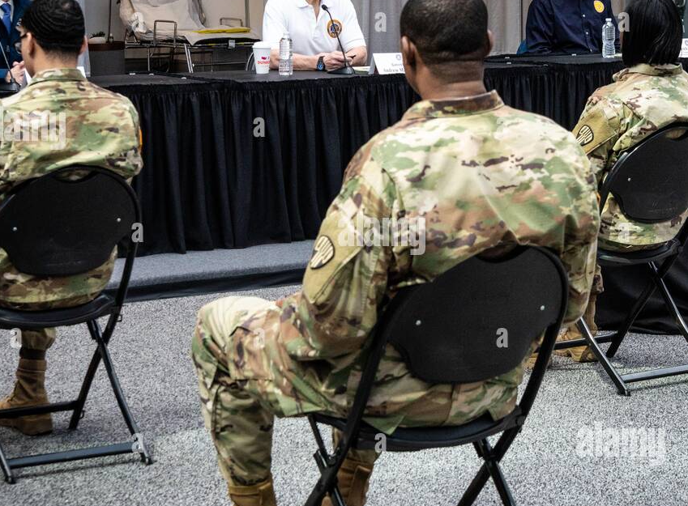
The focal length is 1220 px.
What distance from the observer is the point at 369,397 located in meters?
1.90

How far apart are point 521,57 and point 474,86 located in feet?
14.5

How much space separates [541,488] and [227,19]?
859 cm

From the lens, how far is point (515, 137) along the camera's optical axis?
5.97 ft

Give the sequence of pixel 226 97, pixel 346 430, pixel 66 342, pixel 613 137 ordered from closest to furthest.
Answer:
pixel 346 430, pixel 613 137, pixel 66 342, pixel 226 97

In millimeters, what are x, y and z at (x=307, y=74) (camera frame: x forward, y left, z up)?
(5485, 163, 803)

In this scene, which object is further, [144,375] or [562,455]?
[144,375]

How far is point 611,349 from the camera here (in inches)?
149

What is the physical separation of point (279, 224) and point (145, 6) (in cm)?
532

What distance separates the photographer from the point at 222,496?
271 centimetres

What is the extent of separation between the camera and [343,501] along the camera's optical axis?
203 centimetres

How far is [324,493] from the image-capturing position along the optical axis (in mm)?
1990

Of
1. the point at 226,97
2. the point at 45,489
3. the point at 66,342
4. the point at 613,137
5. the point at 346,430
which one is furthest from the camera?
the point at 226,97

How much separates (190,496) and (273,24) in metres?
3.59

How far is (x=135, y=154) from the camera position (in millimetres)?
2962

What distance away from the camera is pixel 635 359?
3.82 meters

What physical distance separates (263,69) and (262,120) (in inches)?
20.2

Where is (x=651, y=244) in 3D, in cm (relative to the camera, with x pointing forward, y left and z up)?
(343, -87, 3)

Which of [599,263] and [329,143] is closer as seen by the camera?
[599,263]

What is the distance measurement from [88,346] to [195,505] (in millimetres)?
1503

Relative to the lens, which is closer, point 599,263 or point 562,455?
point 562,455

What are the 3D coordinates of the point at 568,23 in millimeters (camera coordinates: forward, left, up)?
(6668, -1231, 1262)

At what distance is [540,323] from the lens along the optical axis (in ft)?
6.23
